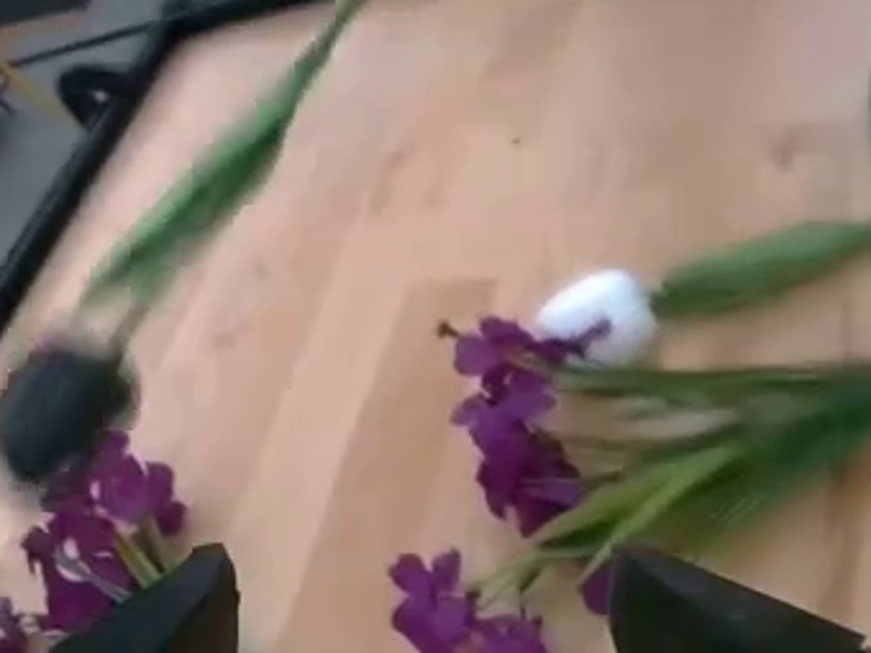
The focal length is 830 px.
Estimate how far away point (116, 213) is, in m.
0.579
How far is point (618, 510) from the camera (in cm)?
27.0
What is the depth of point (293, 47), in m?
0.597
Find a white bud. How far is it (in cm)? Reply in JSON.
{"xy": [600, 300], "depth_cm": 31.6}
